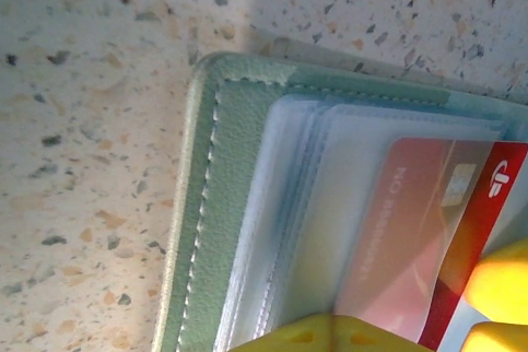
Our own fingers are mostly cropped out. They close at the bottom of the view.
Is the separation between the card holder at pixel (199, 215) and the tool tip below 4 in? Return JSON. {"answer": true}
